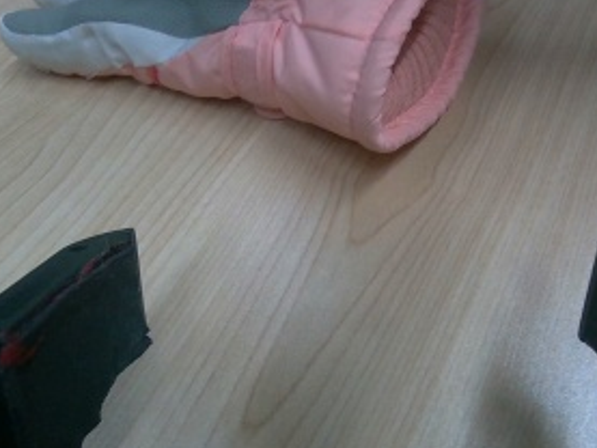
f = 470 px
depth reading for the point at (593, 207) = 5.3 inches.
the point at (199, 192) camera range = 6.3 inches.
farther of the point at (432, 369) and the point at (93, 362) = The point at (432, 369).
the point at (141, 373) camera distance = 5.0 inches.
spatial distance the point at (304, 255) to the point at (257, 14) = 3.2 inches.
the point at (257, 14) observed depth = 6.1 inches.
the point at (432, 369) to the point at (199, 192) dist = 3.7 inches.
